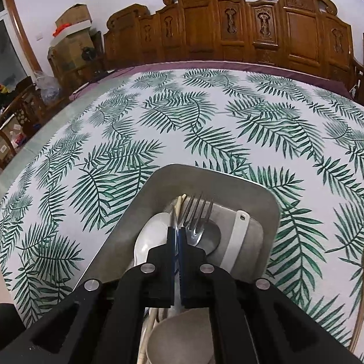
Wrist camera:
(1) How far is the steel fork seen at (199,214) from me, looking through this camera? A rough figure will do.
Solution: Maybe 0.19 meters.
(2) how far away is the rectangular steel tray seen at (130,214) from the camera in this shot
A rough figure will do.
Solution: The camera is 0.16 meters from the rectangular steel tray seen at (130,214).
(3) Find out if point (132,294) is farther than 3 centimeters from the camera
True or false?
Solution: true
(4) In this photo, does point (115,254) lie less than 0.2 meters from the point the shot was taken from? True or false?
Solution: true
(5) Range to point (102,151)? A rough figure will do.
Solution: The depth is 0.32 meters.
